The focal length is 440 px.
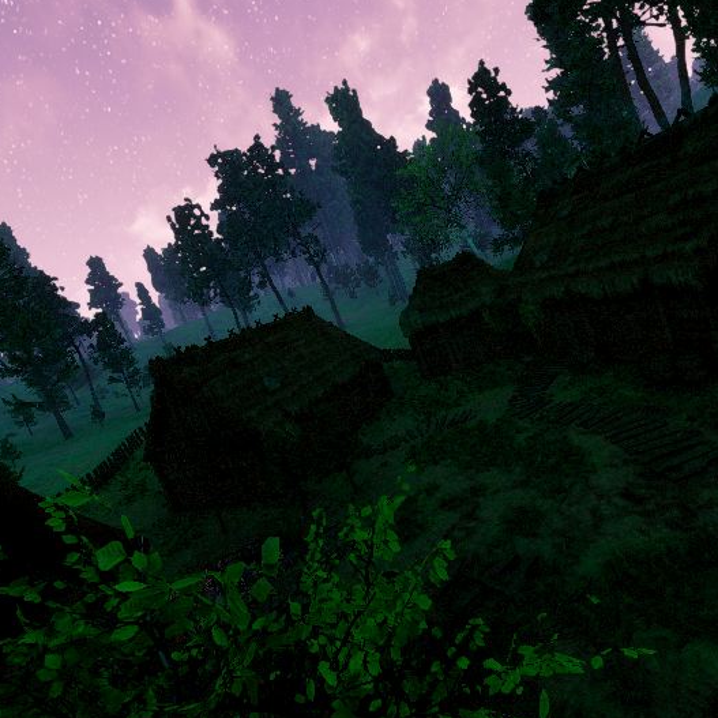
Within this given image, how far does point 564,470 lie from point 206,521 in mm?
16804

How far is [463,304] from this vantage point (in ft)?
80.9

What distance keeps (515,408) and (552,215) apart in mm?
10913

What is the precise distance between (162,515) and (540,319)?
22773 mm

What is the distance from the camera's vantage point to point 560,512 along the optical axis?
32.4 ft

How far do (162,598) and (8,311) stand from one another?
236 ft

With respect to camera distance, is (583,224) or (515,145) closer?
(583,224)

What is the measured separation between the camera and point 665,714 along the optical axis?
532cm

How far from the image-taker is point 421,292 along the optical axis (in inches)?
1052

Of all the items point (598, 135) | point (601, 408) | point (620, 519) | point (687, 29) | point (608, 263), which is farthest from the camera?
point (598, 135)

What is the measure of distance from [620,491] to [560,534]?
1860mm

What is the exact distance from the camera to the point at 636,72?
115ft

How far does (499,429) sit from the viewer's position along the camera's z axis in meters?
15.3

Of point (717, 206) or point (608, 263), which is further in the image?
point (608, 263)

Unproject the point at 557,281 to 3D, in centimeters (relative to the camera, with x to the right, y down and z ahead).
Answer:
(878, -343, 1850)

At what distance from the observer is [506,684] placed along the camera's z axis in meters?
1.98

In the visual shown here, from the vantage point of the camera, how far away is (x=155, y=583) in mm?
1762

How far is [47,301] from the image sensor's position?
2748 inches

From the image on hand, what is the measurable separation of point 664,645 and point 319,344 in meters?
23.2

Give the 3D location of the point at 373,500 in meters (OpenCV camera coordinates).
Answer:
(0.59, 4.94, 15.50)

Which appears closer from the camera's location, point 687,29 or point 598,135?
point 687,29

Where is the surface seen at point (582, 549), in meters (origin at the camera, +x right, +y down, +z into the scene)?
(4.40, 3.71, 8.44)

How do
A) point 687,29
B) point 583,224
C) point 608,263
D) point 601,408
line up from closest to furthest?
point 601,408 → point 608,263 → point 583,224 → point 687,29
